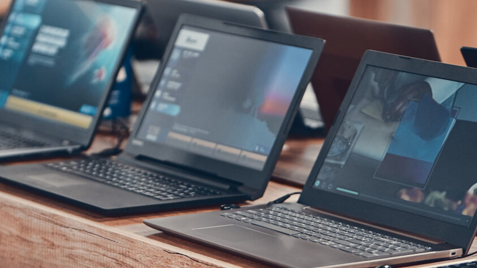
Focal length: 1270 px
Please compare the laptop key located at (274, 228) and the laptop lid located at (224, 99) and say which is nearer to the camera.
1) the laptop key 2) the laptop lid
1

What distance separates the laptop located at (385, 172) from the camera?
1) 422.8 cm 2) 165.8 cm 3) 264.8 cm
2

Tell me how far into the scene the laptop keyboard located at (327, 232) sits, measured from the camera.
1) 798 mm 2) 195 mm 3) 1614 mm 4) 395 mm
3

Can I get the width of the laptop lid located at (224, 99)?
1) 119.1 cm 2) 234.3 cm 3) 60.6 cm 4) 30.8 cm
4

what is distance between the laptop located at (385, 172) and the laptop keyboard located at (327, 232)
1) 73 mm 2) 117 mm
2

